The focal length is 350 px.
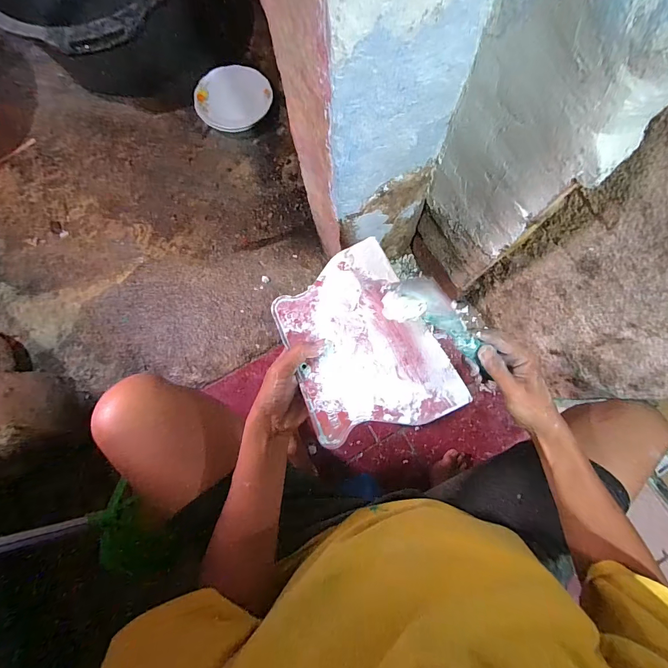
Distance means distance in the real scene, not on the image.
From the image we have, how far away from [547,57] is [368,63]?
0.159 metres

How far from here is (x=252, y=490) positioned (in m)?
0.378

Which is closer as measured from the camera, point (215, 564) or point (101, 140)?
point (215, 564)

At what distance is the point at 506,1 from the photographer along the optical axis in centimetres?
30.6

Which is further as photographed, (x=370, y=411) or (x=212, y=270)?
(x=212, y=270)

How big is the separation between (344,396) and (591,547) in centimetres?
30.7

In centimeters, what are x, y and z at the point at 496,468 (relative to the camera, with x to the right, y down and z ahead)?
(25.4, 20.8, 54.1)

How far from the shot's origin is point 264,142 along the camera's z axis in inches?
38.89

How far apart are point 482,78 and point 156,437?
21.36 inches

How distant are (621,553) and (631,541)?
2.0 cm

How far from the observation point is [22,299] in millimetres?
886

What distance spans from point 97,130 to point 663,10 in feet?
4.016

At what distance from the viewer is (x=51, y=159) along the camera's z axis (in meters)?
0.988

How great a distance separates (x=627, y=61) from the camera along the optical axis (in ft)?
0.836

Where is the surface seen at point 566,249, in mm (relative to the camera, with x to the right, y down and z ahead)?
(318, -115, 464)

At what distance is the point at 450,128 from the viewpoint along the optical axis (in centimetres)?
46.3

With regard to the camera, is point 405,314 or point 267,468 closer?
point 405,314

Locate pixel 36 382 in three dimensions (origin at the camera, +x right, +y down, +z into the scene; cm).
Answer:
(-56.9, 9.2, 71.8)

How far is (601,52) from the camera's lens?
26.3 cm

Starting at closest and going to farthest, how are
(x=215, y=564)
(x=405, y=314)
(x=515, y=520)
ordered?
(x=405, y=314) → (x=215, y=564) → (x=515, y=520)

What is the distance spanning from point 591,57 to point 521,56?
7.1 cm

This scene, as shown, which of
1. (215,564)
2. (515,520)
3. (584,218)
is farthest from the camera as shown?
(515,520)

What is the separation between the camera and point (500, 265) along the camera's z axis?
24.40 inches
